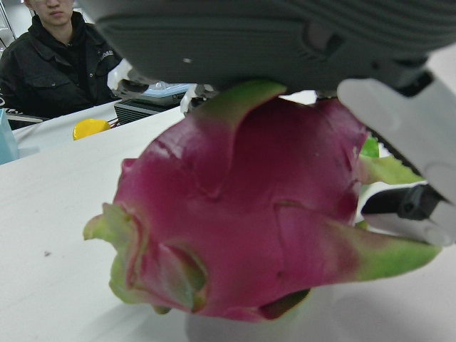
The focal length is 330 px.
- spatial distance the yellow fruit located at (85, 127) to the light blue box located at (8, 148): 16 cm
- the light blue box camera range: 67 cm
